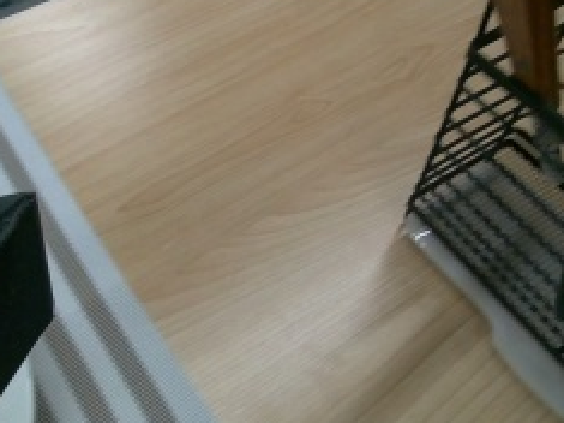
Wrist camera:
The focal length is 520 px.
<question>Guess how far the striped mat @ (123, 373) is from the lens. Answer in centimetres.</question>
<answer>24.9 centimetres</answer>
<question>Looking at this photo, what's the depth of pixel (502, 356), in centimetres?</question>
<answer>26.1 centimetres</answer>
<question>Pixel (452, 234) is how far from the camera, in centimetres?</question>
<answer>28.2 centimetres</answer>
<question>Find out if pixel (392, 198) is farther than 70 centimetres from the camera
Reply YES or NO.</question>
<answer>NO</answer>
